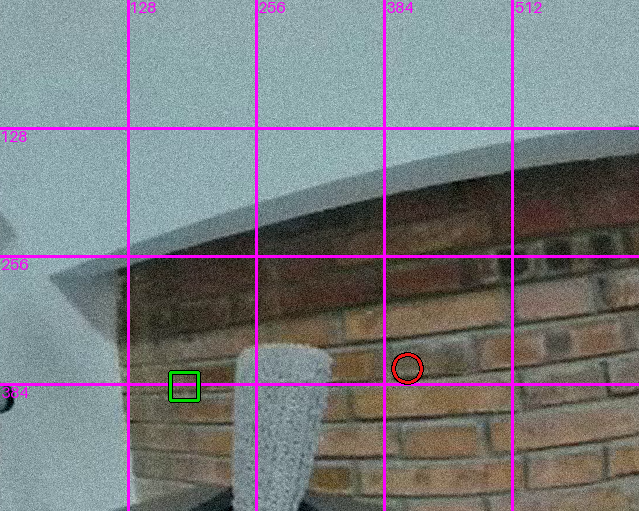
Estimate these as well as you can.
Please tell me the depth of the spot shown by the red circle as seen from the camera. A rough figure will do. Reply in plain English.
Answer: Roughly 19 inches.
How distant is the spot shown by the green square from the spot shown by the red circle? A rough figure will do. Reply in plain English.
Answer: 16 inches or so.
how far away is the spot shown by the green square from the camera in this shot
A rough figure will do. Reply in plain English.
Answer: It's about 23 inches away.
